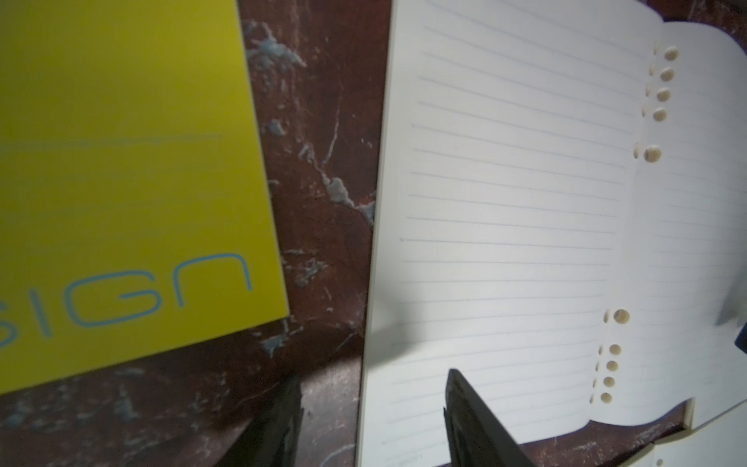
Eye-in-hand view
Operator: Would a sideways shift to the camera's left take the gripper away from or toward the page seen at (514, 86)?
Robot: away from
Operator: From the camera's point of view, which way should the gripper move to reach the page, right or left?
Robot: right
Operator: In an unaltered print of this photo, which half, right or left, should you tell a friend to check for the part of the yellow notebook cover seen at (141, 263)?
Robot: left
